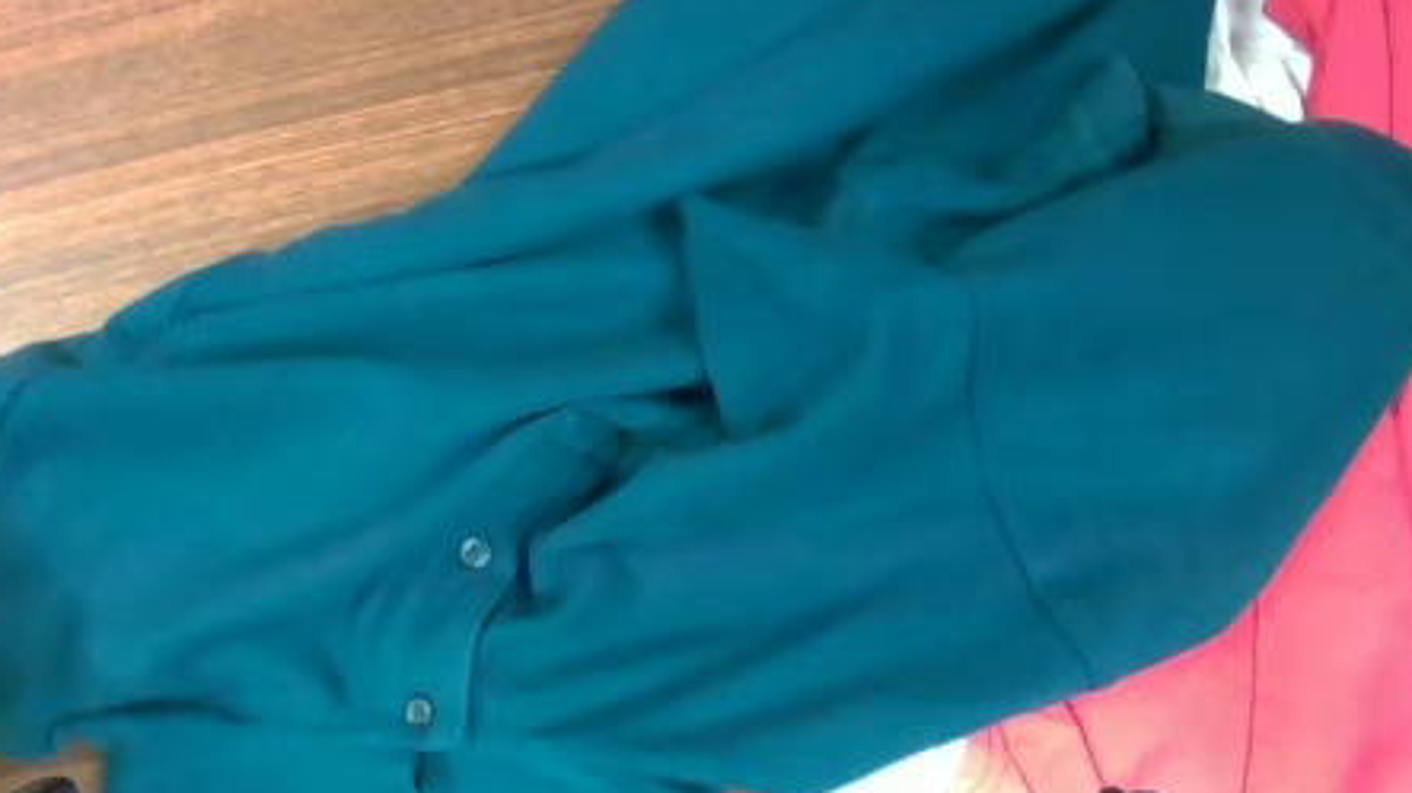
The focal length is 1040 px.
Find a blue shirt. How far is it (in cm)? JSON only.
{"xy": [588, 501], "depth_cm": 36.0}
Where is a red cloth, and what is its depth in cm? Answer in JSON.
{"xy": [1394, 727], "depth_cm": 32.2}
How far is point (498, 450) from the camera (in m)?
0.357
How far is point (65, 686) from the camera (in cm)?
36.3
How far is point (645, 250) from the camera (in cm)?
37.5
